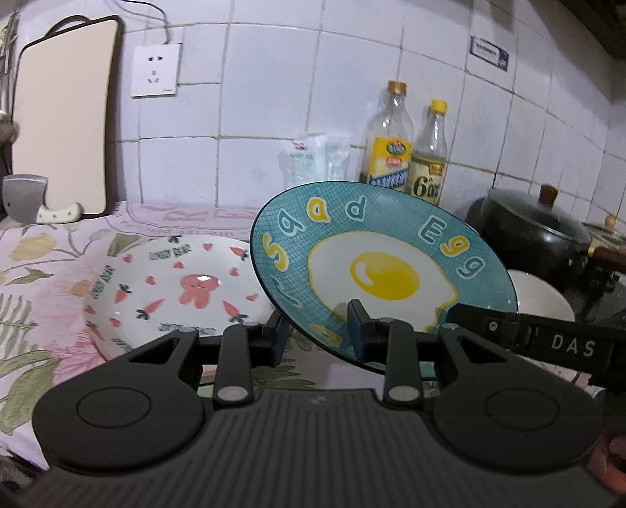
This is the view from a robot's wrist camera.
**Looking at this photo, what's the depth of the spot at pixel [78, 310] in millimeters? Return JSON.**
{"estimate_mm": 235}

**Is it more than 200 millimeters from the camera to the spot at pixel [375, 42]? Return JSON.**
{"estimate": true}

**Work out how far the spot at pixel [201, 167] is from the camera's viewpoint. I need it in millimeters. Return JSON.**
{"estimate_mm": 478}

**I need to know which of the spot at pixel [289, 487] and the spot at pixel [180, 318] is farther from the camera. Return JSON.**
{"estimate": "spot at pixel [180, 318]"}

